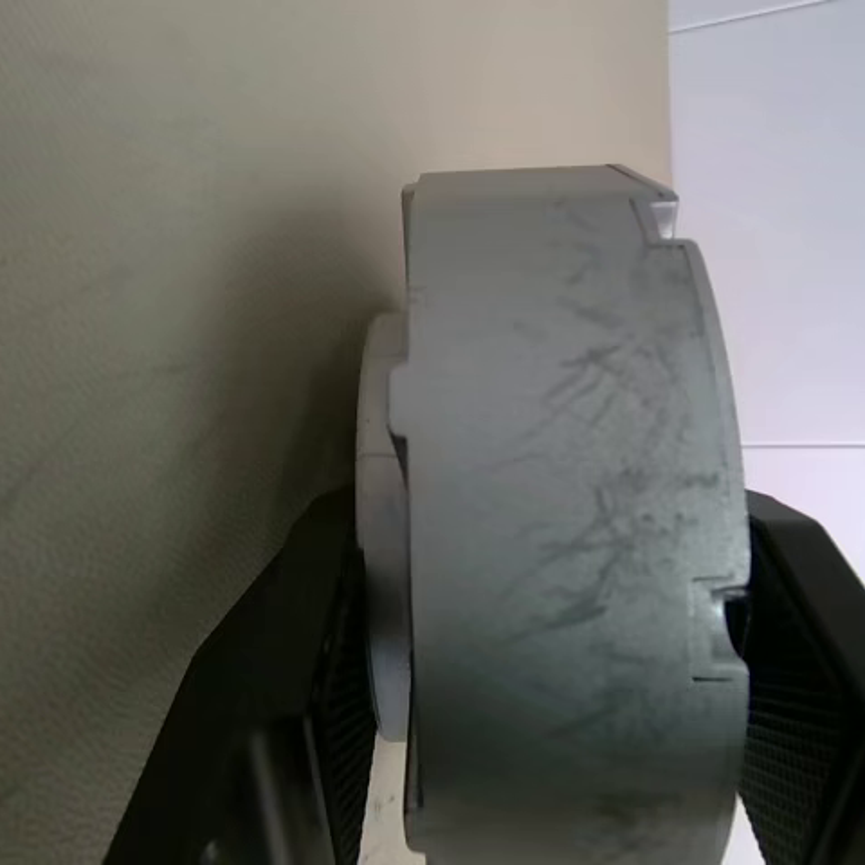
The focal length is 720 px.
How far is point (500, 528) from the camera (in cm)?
6.2
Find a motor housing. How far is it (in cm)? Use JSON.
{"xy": [563, 525], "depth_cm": 6.2}
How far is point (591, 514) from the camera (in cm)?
6.2
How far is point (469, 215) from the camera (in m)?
0.076
